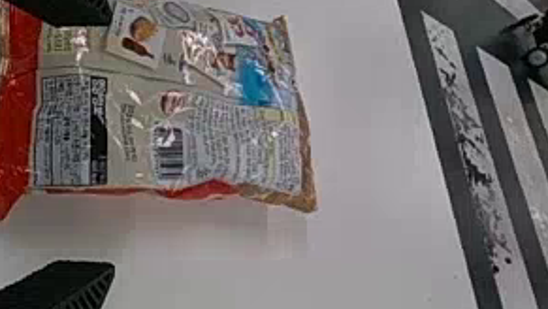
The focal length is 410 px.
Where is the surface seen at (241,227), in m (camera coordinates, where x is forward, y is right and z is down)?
(0.307, -0.024, 0.054)

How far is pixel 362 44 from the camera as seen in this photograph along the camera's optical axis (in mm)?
507

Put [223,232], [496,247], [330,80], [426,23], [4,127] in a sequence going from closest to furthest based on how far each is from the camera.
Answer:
[4,127]
[223,232]
[330,80]
[496,247]
[426,23]

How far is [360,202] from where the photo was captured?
40.3 cm

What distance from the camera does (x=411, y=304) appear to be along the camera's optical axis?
400 millimetres

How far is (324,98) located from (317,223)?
135mm

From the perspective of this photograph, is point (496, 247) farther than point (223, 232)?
Yes

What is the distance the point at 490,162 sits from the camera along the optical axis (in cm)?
252.2

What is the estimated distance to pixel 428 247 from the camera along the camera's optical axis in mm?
450

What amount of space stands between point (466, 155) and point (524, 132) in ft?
3.676

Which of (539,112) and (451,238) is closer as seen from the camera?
(451,238)

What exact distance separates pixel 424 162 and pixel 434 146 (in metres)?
0.041

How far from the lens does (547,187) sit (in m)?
3.006

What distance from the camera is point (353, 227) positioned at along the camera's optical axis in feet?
1.258

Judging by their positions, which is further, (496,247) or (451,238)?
(496,247)

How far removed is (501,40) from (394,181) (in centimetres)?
375.5

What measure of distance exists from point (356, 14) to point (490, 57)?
3176 millimetres

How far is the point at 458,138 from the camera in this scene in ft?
7.689

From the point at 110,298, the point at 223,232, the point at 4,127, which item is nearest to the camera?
the point at 4,127

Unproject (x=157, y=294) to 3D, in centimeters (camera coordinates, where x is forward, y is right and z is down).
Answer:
(25.1, -7.2, 8.6)

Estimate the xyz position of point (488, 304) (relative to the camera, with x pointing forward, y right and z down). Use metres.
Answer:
(1.954, 1.006, 0.703)

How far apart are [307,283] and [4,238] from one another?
21.2 centimetres

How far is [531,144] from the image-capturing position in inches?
123.30
